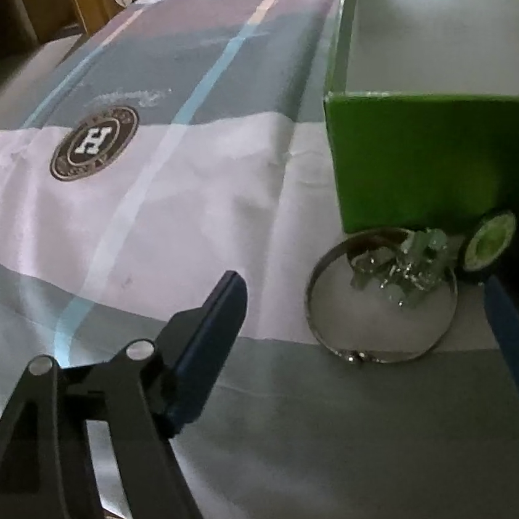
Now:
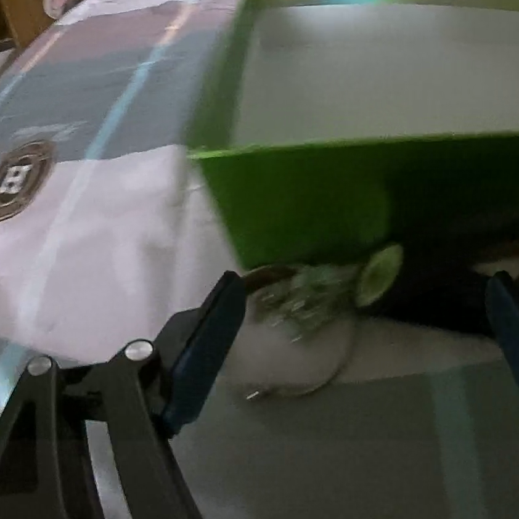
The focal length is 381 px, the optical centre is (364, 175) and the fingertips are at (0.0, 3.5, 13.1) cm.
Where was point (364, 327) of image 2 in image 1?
[467, 297]
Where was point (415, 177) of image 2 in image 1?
out of view
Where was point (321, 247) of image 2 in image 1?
[430, 212]
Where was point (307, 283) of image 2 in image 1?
[415, 247]
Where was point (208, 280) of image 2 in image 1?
[308, 240]
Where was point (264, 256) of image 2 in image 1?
[370, 219]
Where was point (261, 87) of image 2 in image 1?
[361, 63]
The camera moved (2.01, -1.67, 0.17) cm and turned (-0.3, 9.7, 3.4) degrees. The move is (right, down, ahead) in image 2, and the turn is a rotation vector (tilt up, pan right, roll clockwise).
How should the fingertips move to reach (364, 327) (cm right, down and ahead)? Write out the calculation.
In image 1: (467, 297)
Lens distortion: too large to triangulate
Estimated depth ≈ 14.9 cm
Right of the camera ≈ 0.0 cm
Down from the camera ≈ 6.3 cm
Offset = (right, down, depth) - fingertips = (0.0, 6.3, 14.9) - (0.0, 3.5, 13.1) = (0.0, 2.8, 1.8) cm
Between the fingers? no
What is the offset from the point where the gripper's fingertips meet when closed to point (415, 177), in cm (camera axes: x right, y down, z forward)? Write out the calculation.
In image 1: out of view, so can't triangulate
Estimated depth ≈ 13.0 cm
Right of the camera = (x - centre x) · depth / focal length = (415 - 364) · 13.0 / 381 = 1.7 cm
Down from the camera = (y - centre y) · depth / focal length = (177 - 175) · 13.0 / 381 = 0.1 cm
Offset = (right, down, depth) - fingertips = (1.7, 0.1, 13.0) - (0.0, 3.5, 13.1) = (1.7, -3.4, -0.1) cm
Between the fingers? no
